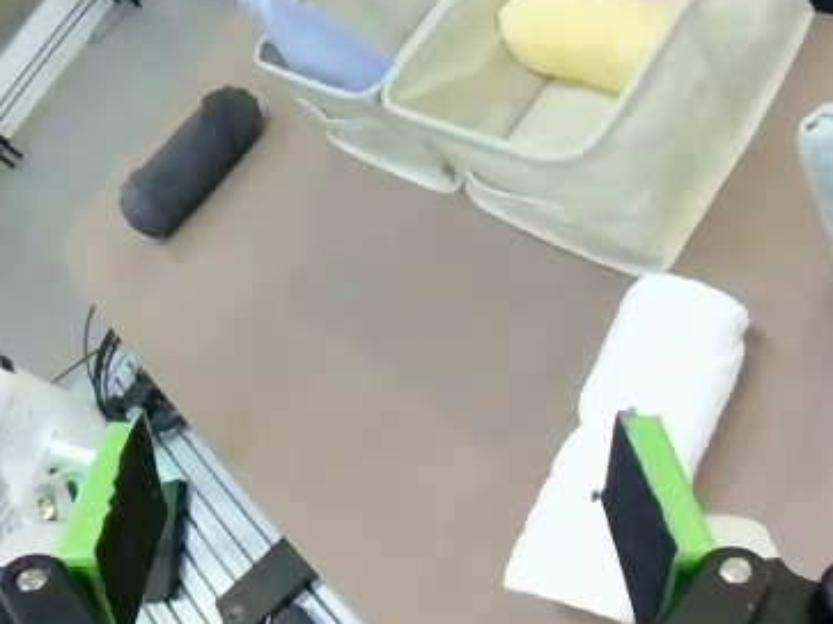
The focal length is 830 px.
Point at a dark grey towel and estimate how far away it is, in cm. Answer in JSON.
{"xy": [207, 145], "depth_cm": 96.6}
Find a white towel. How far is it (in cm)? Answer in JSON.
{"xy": [671, 356], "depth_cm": 46.5}
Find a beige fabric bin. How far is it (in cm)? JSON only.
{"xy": [609, 177], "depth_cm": 51.0}
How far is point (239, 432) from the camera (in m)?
0.750
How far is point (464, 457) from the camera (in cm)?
59.4
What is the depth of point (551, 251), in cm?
64.8
